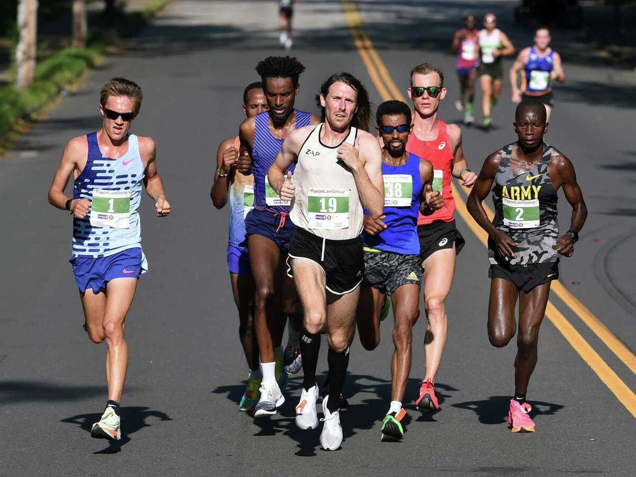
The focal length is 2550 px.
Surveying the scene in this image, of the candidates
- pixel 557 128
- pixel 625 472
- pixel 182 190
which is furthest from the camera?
pixel 557 128

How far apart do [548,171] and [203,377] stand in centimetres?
406

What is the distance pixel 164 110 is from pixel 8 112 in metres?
4.90

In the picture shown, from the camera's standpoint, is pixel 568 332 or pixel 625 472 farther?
pixel 568 332

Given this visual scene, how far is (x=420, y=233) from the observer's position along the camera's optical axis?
17.2 m

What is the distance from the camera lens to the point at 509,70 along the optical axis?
6531 centimetres

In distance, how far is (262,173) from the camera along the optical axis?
16594 millimetres

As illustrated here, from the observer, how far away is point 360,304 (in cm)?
1658

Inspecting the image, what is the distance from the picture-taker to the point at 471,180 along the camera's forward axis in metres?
17.0

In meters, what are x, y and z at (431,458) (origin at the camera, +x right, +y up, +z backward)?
(0.66, -1.28, -14.83)

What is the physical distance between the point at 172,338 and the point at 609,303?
4537mm

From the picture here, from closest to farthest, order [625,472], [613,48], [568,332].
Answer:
[625,472] → [568,332] → [613,48]

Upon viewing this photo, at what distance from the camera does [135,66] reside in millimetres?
64812

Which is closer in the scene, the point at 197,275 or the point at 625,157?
the point at 197,275

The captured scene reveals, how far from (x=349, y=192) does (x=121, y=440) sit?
2.27 m

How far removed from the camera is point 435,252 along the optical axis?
17.1 metres

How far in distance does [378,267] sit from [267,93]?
1.37 m

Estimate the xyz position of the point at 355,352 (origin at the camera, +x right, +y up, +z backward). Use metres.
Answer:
(0.31, -0.93, -20.89)

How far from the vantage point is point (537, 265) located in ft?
53.2

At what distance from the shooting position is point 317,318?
15.0m

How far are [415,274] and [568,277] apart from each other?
33.7ft

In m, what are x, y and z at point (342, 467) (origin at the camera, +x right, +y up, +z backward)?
(0.14, -1.30, -14.48)

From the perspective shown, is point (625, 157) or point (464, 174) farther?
point (625, 157)
